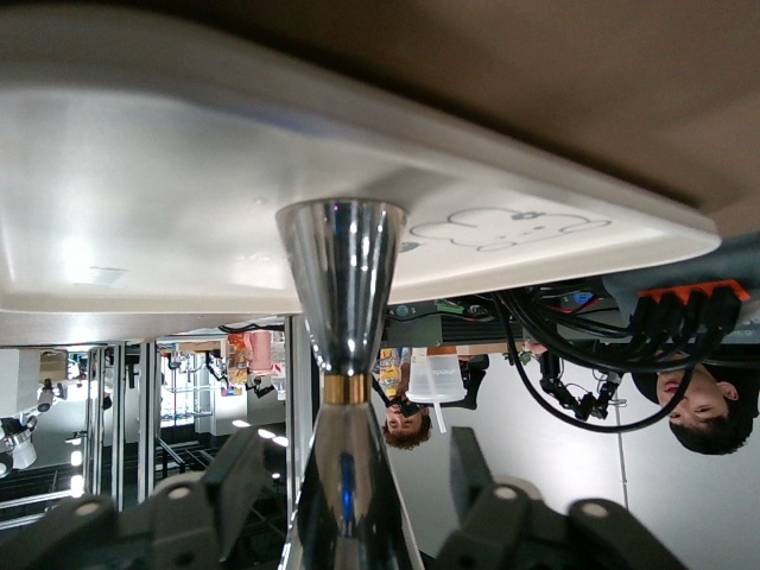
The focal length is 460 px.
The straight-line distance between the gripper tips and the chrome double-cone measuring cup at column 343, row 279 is 2.8 in.
